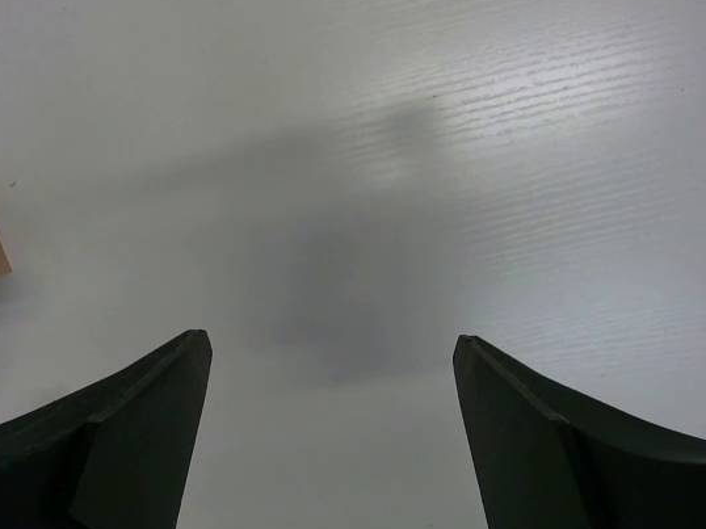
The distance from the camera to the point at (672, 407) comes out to 11.4 inches.
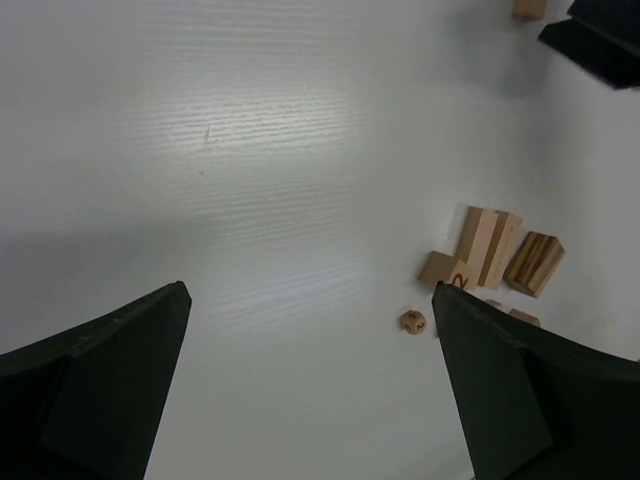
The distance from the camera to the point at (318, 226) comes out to 11.5 inches.
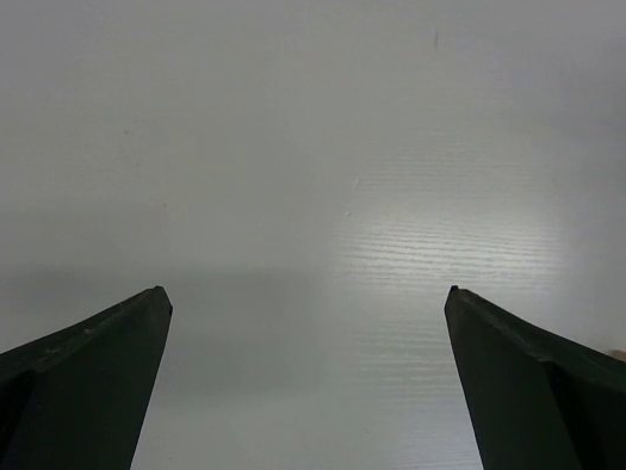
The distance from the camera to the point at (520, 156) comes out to 12.4 inches.
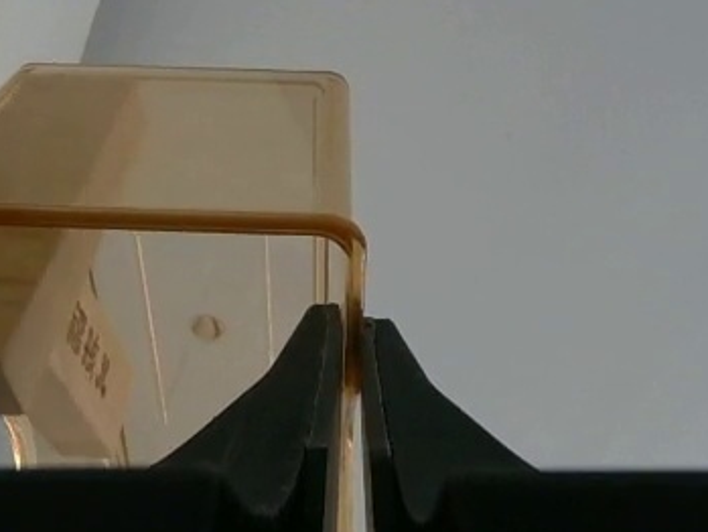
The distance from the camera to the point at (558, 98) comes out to 22.6 inches.
